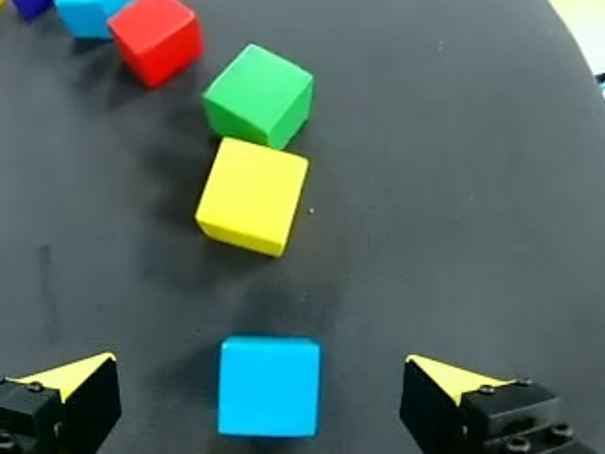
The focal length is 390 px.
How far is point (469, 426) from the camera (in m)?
0.066
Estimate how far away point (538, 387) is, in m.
0.067
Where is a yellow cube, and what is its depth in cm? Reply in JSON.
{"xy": [254, 182], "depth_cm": 13.0}
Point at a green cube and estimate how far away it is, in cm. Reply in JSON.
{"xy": [260, 101], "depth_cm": 13.8}
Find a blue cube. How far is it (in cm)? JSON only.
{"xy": [267, 372], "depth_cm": 11.5}
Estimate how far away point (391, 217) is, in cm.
15.7
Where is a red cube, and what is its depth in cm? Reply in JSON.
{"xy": [155, 30], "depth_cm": 14.9}
